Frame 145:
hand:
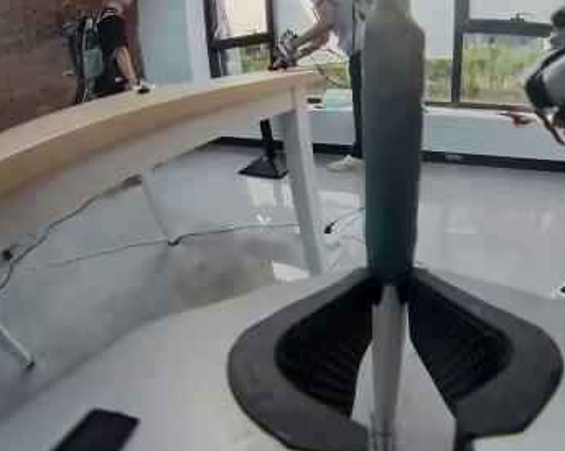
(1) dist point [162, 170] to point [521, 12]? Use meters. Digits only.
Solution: 3.1
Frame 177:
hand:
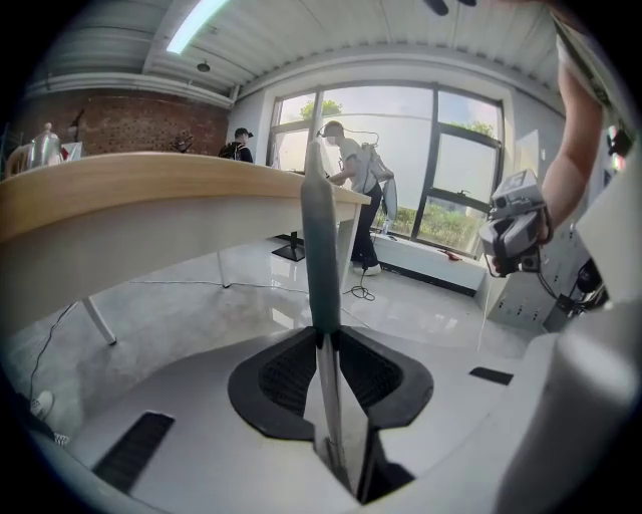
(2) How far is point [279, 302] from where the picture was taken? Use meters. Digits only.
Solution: 1.0
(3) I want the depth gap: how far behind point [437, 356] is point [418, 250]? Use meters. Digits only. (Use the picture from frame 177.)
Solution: 0.8
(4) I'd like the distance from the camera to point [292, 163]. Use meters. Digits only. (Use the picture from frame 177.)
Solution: 2.1
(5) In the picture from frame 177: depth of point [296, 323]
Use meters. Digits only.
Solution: 0.8
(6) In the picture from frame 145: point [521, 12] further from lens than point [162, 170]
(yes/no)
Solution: No.
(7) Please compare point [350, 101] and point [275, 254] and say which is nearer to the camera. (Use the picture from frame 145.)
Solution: point [275, 254]
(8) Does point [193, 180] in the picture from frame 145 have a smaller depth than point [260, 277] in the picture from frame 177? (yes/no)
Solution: No.
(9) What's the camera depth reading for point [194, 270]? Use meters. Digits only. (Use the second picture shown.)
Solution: 1.1
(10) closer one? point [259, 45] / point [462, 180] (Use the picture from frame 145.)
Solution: point [462, 180]
